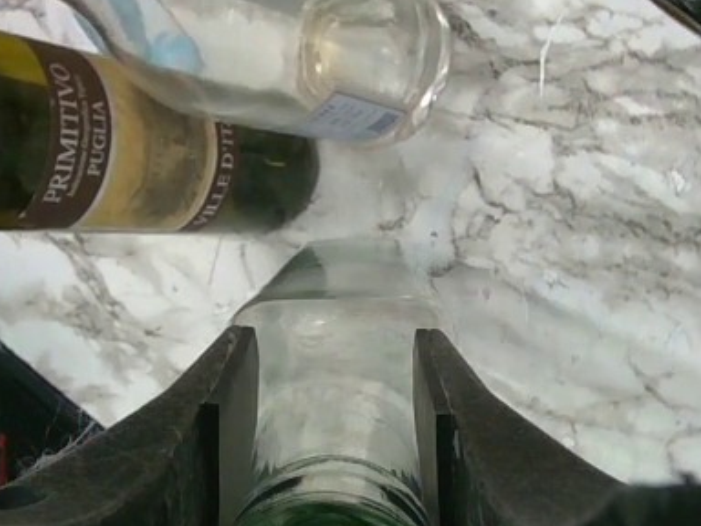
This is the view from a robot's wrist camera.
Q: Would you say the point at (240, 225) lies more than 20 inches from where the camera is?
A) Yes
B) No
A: B)
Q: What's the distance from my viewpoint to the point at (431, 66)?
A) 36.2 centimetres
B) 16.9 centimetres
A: A)
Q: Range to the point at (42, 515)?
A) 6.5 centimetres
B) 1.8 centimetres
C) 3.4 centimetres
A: A)
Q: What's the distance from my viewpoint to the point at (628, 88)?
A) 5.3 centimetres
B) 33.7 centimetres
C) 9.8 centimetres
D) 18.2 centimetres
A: B)
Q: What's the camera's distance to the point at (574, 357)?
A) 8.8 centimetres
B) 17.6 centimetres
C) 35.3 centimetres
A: C)
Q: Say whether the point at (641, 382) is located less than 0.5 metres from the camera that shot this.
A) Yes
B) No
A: A)
